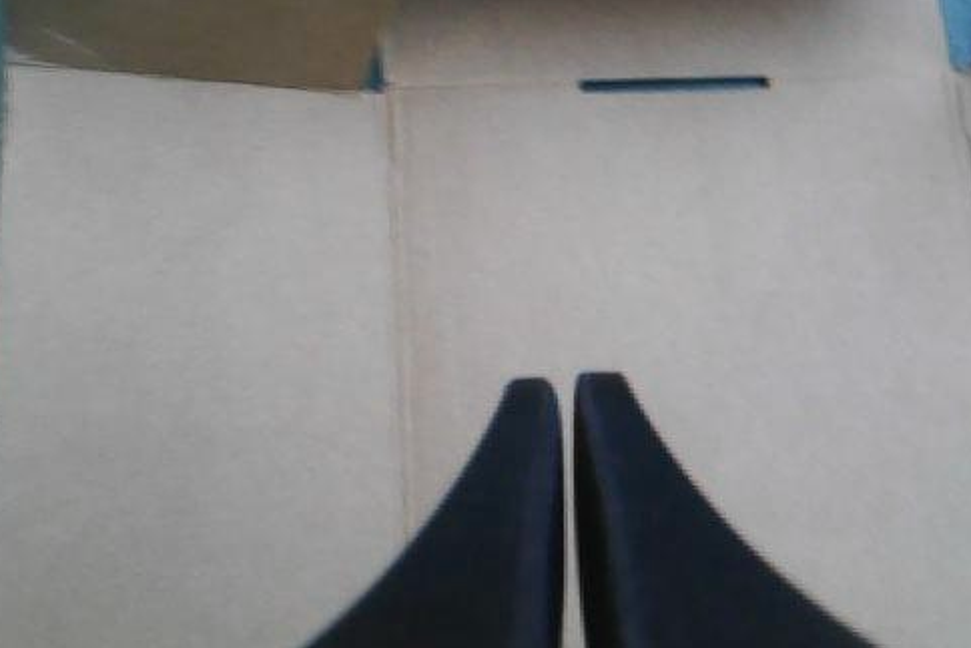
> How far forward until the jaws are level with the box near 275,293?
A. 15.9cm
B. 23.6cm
A
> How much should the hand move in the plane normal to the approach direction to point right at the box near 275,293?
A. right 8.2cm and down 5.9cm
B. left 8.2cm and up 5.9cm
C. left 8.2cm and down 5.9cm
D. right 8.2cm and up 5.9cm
C
